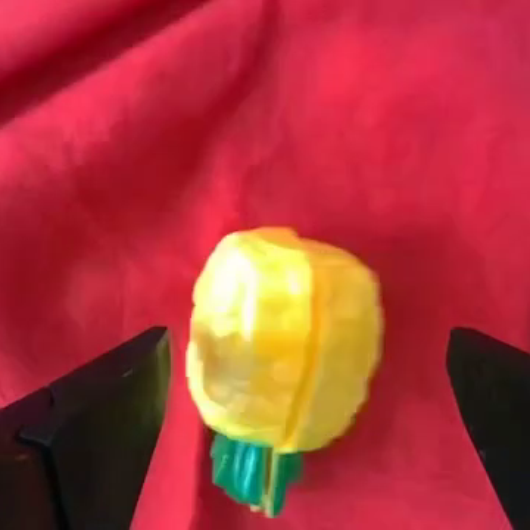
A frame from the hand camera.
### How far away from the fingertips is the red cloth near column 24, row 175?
~90 mm

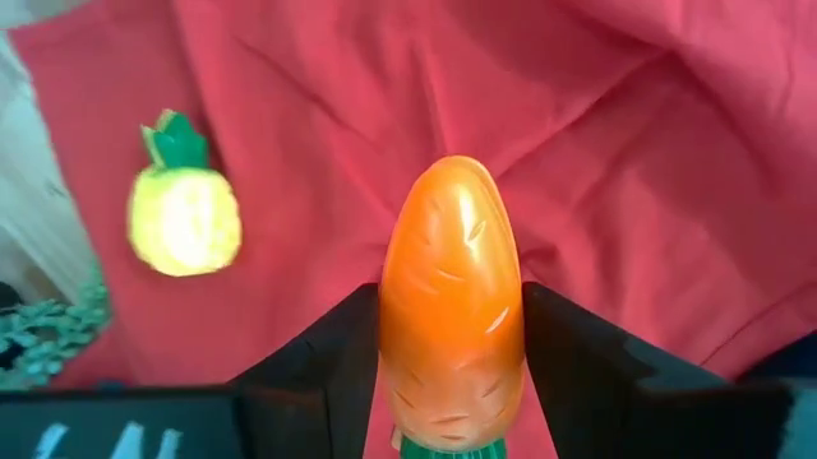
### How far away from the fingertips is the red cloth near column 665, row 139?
~121 mm

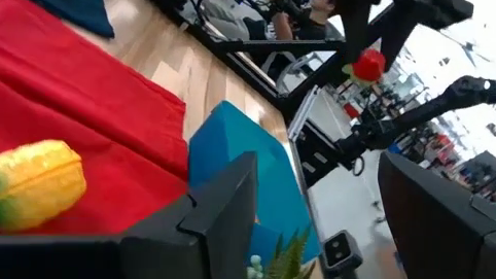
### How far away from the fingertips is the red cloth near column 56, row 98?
~284 mm

